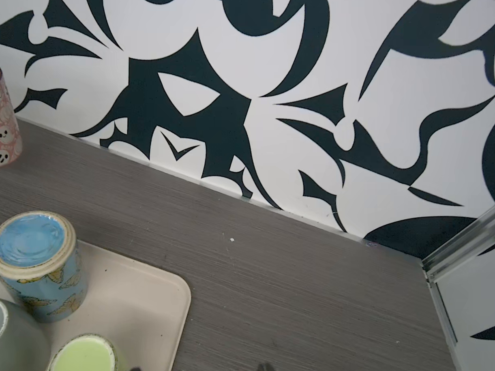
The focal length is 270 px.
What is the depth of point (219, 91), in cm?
48.6
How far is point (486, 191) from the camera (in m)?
0.477
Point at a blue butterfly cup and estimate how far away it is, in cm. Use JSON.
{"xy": [38, 269], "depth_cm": 27.6}
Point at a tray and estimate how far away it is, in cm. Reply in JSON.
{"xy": [161, 295], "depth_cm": 40.4}
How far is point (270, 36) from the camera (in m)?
0.415
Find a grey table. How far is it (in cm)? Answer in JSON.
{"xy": [253, 269], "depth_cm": 46.7}
